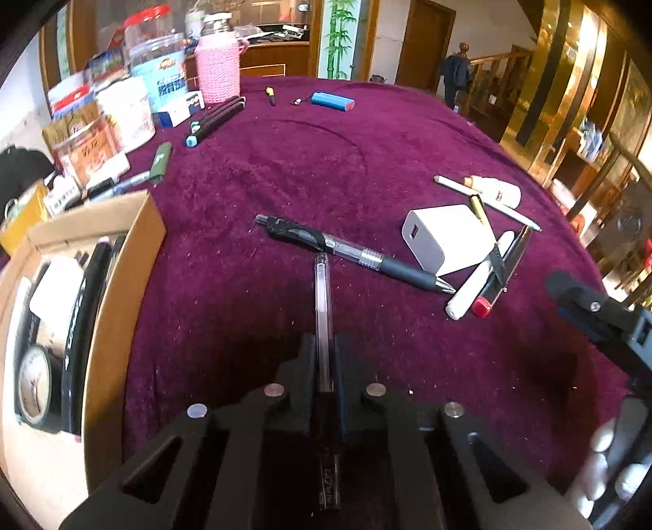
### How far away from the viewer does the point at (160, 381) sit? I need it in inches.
4.2 in, roughly.

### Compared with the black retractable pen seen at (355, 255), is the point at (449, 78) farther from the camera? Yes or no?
Yes.

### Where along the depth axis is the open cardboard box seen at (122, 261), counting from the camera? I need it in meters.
It's roughly 0.101 m from the lens.

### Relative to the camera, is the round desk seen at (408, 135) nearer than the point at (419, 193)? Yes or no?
No.

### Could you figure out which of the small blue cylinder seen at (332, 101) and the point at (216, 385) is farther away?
The farther one is the small blue cylinder seen at (332, 101).

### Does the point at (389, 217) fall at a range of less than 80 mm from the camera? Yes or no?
No.

